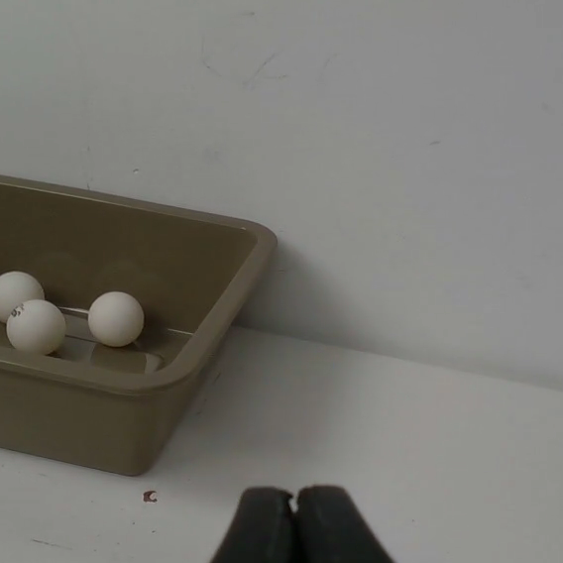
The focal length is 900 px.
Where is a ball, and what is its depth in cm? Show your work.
Pixel: (115, 313)
Opposite edges: (88, 319), (143, 319)
Span in the image = 143 - 88 = 55 px
Real span ~ 3.9 cm
Distance = focal length * real span / span in the image = 900 * 3.9 / 55 = 63.8 cm
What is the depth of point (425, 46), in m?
0.569
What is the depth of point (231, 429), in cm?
59.2
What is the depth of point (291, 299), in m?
0.694
